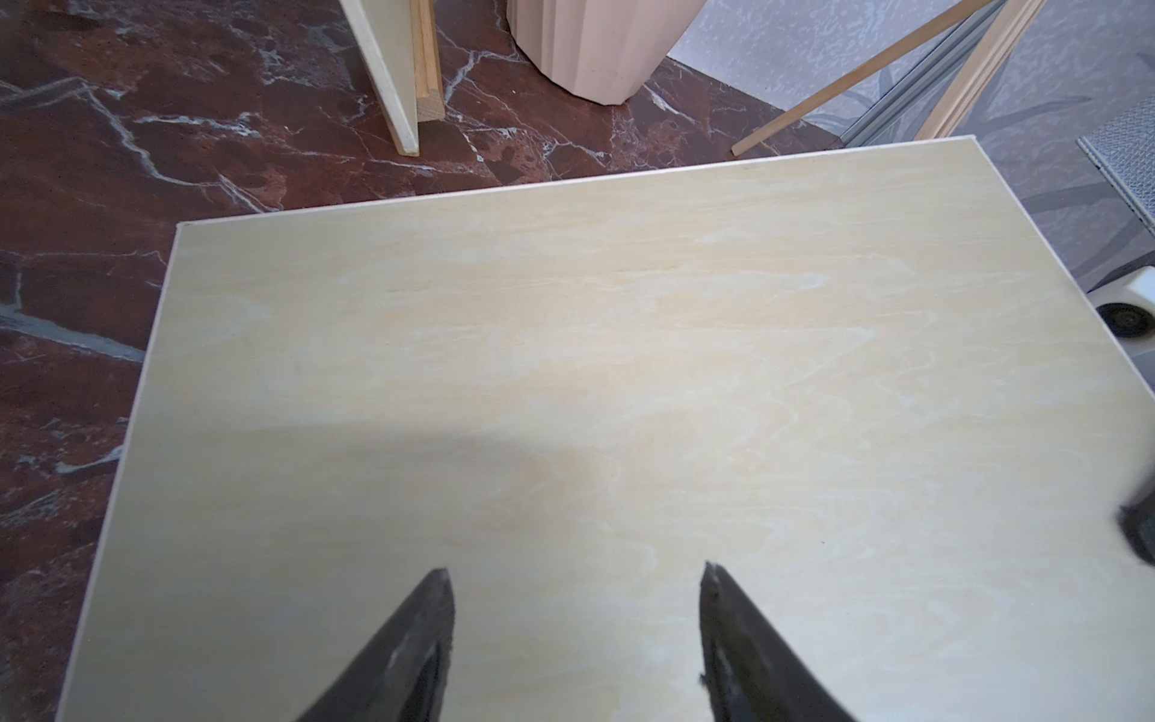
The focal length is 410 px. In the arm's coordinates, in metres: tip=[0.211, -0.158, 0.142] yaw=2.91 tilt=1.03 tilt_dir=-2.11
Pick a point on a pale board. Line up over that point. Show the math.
Pale board: at (791, 369)
Going straight down, the gripper lands at: (488, 589)
Error right in the image: about 0.116 m
Error up in the image: about 0.083 m
Image right, in the arm's axes = (cos(yaw), sin(yaw)) = (cos(2.91), sin(2.91)) = (-0.973, 0.230)
Image up, in the arm's axes = (-sin(yaw), cos(yaw)) = (-0.230, -0.973)
Move = error right * image right + error up * image up = 0.116 * (-0.973, 0.230) + 0.083 * (-0.230, -0.973) = (-0.132, -0.054) m
New position = tip + move = (0.211, -0.158) + (-0.132, -0.054) = (0.079, -0.212) m
Distance to move = sqrt((-0.132)^2 + (-0.054)^2) = 0.143 m
Lined up to begin with (within 0.02 m)? 0.143 >= 0.02, so no
